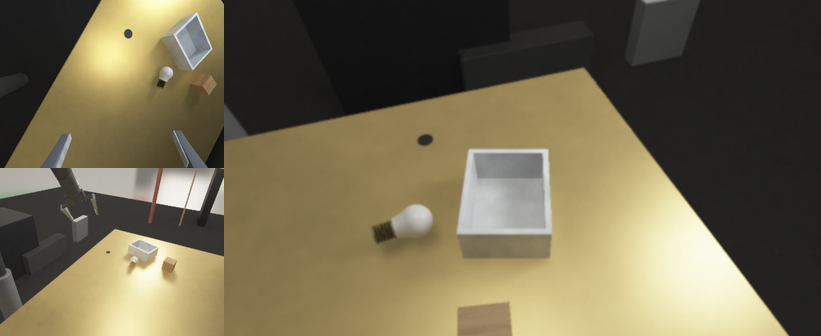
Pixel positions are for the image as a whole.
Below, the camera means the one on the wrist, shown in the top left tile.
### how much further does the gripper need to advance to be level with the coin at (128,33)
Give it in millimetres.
Estimated 318 mm.

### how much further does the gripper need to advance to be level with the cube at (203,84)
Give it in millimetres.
Estimated 312 mm.

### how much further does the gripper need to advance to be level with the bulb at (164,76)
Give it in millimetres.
Estimated 285 mm.

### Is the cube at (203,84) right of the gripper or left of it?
It's right for the cube at (203,84).

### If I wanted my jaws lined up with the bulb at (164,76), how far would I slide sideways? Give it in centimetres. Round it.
Around 14 cm to the right.

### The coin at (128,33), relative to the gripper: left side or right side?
Right, that's it.

